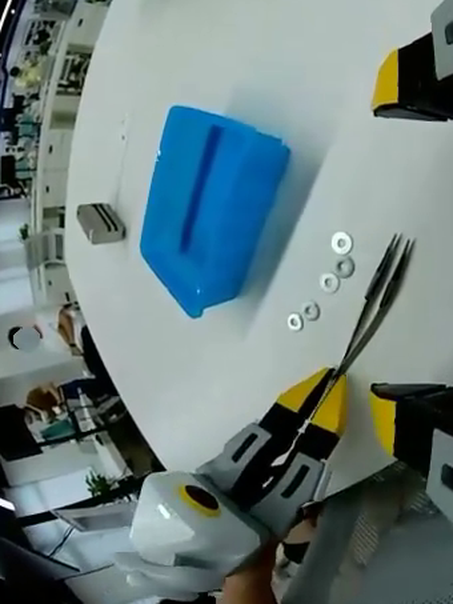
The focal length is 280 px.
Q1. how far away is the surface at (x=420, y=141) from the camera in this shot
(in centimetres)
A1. 12.3 cm

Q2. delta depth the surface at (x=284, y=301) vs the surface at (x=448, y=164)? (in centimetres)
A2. 12.5 cm

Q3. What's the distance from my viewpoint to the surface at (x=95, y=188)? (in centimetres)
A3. 59.0 cm

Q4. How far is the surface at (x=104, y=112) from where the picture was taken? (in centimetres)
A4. 49.9 cm

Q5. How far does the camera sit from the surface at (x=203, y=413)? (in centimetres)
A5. 40.3 cm

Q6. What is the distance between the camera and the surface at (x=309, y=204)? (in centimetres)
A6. 19.8 cm

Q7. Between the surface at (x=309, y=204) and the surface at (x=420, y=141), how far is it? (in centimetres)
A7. 9.7 cm

